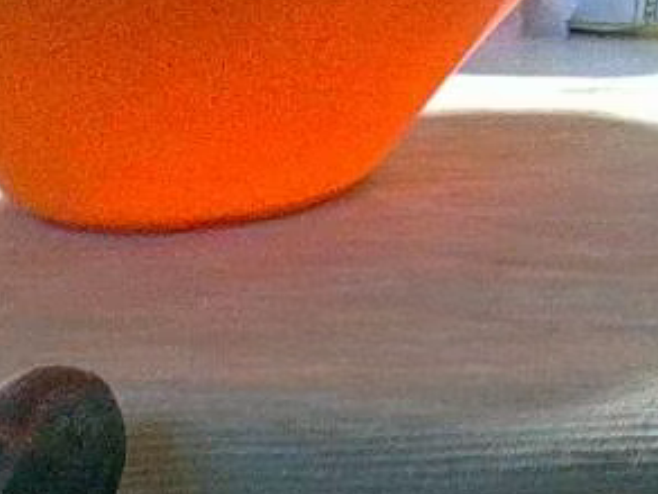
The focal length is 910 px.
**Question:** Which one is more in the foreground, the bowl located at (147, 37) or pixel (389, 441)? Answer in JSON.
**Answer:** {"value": "pixel (389, 441)"}

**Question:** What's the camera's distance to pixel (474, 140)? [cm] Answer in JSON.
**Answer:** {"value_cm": 24.9}

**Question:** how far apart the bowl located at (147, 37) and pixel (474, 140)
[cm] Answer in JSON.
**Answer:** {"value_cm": 12.7}

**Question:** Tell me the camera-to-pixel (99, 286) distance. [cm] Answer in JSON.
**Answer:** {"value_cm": 16.3}

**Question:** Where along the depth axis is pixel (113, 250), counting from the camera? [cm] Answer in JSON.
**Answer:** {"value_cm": 18.2}

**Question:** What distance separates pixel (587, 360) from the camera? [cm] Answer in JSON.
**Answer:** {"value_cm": 12.2}

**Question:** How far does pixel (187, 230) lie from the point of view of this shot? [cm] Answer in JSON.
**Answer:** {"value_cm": 19.0}

